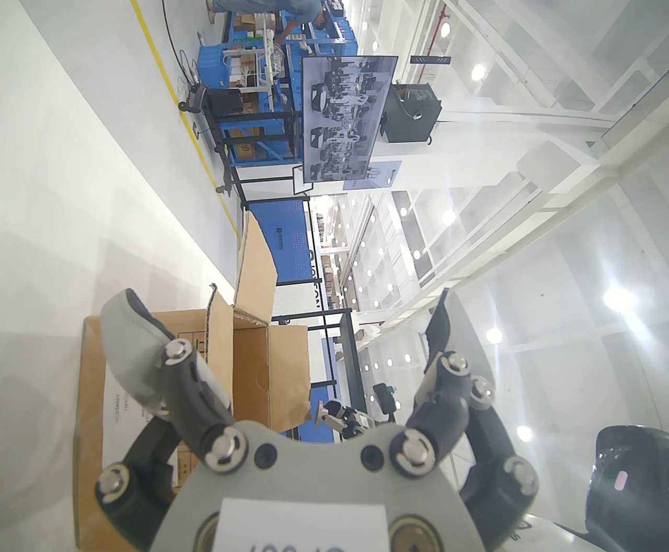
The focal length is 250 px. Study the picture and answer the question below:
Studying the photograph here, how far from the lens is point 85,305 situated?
241 millimetres

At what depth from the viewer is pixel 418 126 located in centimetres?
296.1

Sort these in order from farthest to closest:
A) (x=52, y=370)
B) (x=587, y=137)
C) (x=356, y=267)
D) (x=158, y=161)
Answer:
1. (x=356, y=267)
2. (x=587, y=137)
3. (x=158, y=161)
4. (x=52, y=370)

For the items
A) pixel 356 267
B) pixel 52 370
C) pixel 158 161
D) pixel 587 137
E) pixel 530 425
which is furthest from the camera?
pixel 356 267

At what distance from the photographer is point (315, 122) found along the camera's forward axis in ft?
8.01

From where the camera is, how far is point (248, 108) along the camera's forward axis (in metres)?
2.74

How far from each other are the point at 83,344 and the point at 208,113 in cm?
270.1

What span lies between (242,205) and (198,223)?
66.15 inches

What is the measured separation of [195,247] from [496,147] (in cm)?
418.0

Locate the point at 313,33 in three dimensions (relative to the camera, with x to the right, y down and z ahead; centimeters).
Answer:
(-8.4, -322.5, 309.5)

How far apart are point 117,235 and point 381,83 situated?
2.68 m

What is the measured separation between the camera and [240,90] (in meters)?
2.21

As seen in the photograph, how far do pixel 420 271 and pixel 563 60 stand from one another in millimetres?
3903

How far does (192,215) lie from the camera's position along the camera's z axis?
2.12m

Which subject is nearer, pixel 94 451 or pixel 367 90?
pixel 94 451

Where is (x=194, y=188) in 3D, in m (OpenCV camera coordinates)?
(-1.109, -0.812, 2.176)

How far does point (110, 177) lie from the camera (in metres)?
0.30

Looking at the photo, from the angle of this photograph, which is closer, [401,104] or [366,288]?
[401,104]

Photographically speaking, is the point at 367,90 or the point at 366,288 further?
the point at 366,288

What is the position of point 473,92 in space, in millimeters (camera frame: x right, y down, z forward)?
(2302, -2822, 3560)

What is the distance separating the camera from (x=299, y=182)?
3.27 m

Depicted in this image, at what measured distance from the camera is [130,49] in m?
1.33

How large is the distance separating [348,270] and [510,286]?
328.2cm
